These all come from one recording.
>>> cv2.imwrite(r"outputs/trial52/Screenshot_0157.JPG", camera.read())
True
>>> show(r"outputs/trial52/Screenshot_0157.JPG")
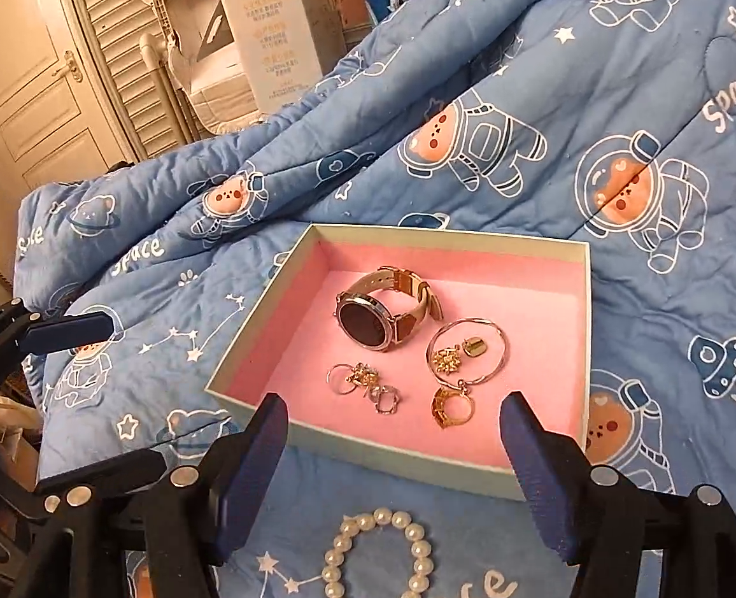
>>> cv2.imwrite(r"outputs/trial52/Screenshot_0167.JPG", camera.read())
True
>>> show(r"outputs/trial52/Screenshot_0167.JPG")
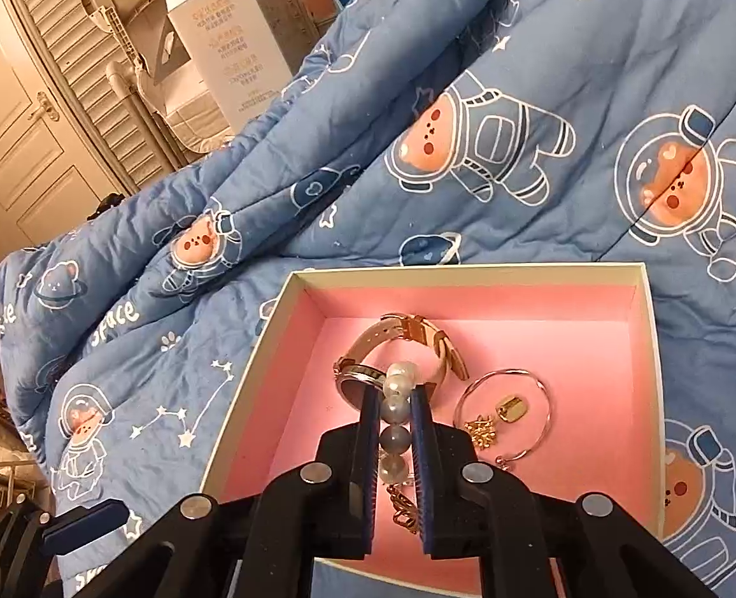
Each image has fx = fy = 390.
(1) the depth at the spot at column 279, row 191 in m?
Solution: 0.267 m.
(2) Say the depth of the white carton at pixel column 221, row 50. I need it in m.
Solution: 0.409 m.
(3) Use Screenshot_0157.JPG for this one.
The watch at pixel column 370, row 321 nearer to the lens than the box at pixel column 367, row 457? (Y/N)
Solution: N.
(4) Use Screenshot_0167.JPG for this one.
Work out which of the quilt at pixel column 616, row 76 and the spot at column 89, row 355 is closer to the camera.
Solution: The quilt at pixel column 616, row 76.
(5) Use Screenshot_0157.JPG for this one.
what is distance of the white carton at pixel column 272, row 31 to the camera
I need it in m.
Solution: 0.456 m.
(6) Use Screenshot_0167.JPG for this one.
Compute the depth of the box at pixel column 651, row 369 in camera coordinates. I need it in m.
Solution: 0.127 m.
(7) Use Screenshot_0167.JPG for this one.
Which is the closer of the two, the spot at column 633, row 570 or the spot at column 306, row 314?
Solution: The spot at column 633, row 570.
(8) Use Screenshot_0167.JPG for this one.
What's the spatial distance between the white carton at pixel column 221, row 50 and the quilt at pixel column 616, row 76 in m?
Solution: 0.465 m.
